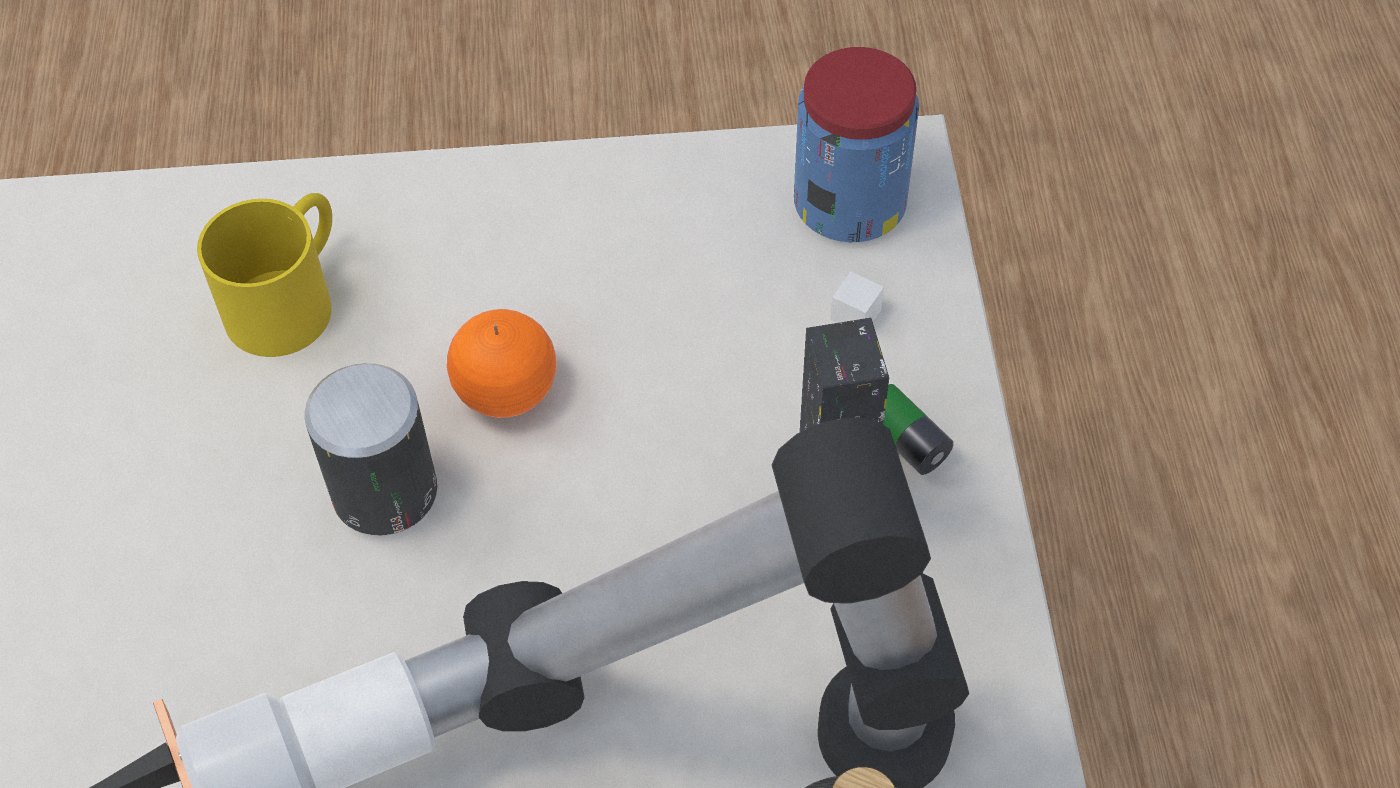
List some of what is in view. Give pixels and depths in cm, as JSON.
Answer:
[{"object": "block", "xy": [856, 299], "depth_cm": 135.9}, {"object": "battery", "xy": [915, 433], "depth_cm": 128.8}]

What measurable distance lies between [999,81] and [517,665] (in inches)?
64.33

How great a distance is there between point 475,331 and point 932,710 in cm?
42.7

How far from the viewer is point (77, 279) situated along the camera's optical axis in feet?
4.634

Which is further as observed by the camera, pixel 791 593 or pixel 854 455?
pixel 791 593

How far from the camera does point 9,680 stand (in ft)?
4.016

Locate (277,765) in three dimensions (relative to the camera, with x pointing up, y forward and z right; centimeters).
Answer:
(-21.5, 107.4, -24.5)

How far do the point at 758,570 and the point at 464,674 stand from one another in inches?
9.69

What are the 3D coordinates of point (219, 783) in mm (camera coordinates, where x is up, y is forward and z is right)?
(-224, 1065, -276)

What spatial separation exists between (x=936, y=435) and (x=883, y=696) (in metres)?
0.279

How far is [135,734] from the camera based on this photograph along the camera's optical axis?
120.2 centimetres

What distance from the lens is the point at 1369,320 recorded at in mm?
2313

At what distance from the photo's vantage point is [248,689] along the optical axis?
121.9cm

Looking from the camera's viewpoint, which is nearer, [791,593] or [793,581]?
[793,581]

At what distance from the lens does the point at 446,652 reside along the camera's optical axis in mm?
1131

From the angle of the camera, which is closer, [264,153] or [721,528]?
[721,528]

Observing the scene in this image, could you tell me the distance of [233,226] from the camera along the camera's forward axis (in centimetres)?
135.4

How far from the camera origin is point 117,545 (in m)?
1.281
